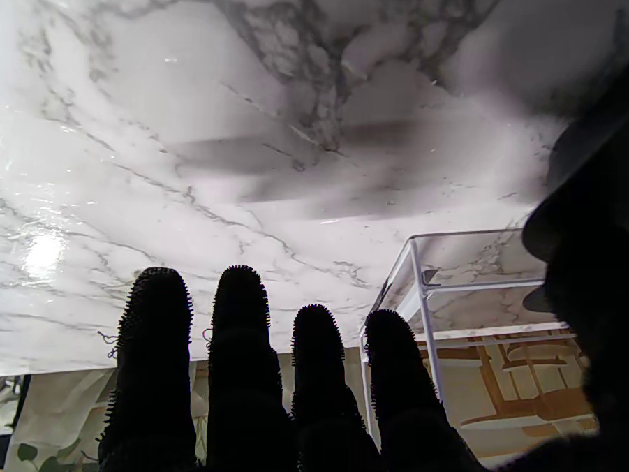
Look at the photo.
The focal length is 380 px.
Along the optical axis, the surface at <482, 241> is offset behind the surface at <285, 193> by 6.1 centimeters.
